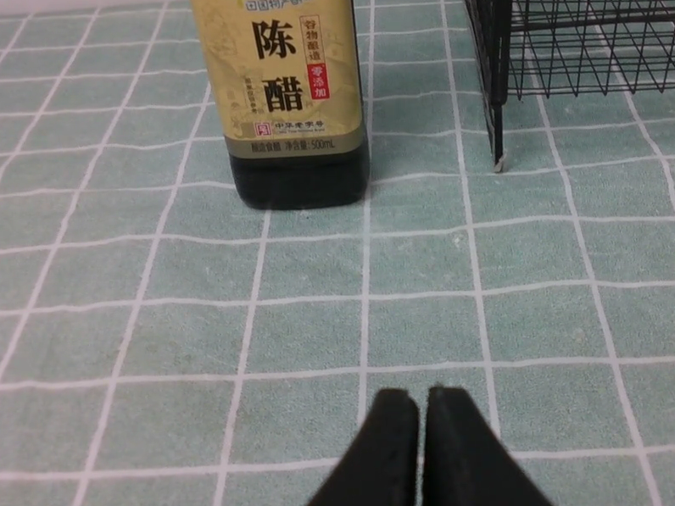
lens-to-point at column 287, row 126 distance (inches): 13.4
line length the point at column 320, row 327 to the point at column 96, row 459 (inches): 3.7
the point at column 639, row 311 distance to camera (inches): 12.0
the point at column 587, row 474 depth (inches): 10.0
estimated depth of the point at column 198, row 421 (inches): 11.2
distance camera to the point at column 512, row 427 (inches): 10.6
